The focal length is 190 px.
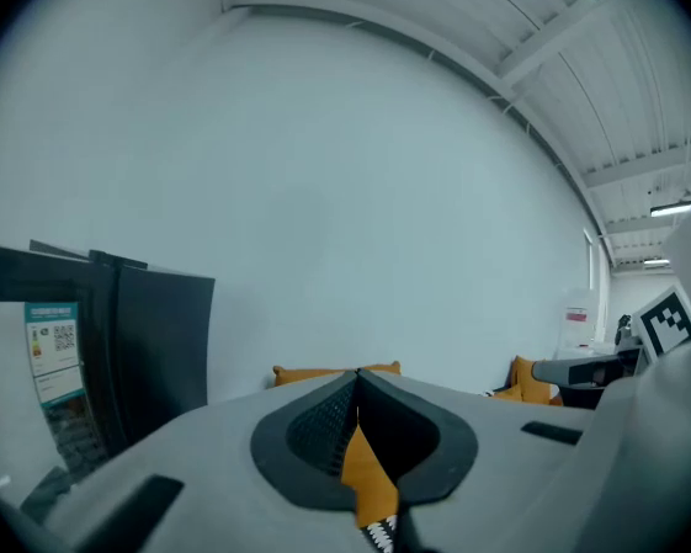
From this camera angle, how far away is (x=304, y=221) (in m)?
0.548

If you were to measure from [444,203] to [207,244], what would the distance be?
85.6 centimetres

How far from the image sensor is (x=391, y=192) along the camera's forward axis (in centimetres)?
62.1

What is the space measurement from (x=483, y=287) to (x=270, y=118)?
1.090 m

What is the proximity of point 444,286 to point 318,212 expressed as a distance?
528 millimetres

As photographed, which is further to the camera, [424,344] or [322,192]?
[424,344]

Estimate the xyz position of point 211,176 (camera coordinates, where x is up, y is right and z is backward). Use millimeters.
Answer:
(318, -426, -479)

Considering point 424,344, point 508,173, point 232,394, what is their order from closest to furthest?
1. point 232,394
2. point 424,344
3. point 508,173

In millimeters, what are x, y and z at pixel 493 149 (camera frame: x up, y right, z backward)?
(763, 875, -806)

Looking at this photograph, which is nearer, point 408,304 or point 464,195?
point 408,304

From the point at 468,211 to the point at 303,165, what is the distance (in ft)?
2.307

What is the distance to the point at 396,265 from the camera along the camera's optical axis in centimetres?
61.6

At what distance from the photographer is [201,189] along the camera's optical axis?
0.472 m

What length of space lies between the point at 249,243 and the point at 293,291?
0.635 ft

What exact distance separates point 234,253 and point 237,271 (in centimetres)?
5.5

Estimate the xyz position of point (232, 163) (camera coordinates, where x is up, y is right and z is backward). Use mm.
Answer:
(366, -364, -495)

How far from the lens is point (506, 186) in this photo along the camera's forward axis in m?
0.811

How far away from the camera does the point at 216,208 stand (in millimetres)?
485

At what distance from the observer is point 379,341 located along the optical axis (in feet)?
1.948

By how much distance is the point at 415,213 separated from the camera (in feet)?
2.107

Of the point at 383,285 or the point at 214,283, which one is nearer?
the point at 214,283

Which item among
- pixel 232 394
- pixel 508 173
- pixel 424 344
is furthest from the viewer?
pixel 508 173

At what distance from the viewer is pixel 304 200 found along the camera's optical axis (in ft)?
1.803
